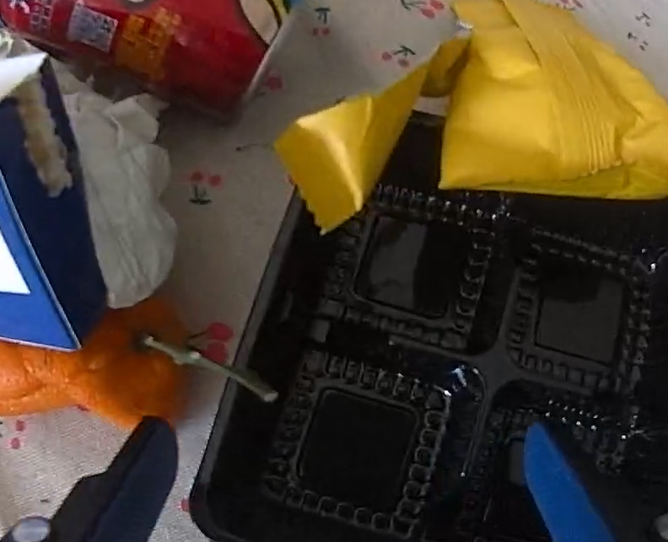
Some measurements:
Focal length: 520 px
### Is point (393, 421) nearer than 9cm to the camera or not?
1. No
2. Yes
1

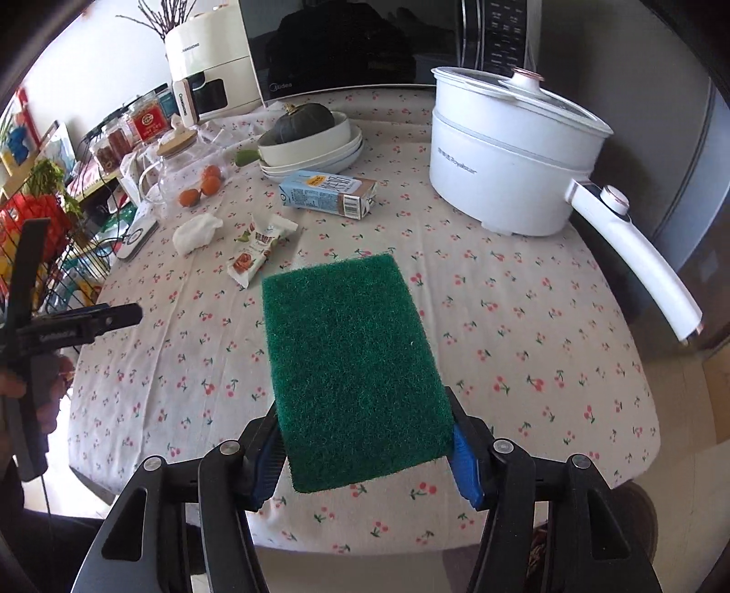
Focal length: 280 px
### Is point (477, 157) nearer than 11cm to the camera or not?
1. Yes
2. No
2

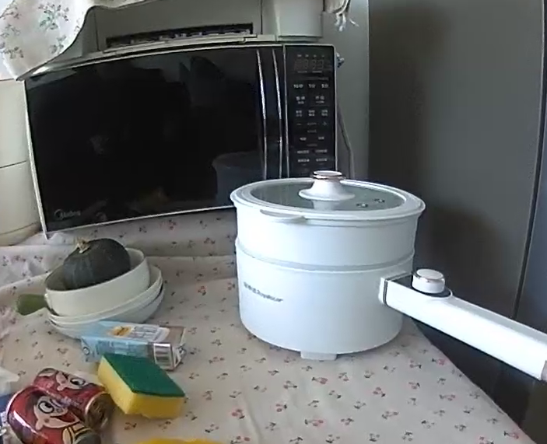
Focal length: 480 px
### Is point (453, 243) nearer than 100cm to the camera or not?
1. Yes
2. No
1

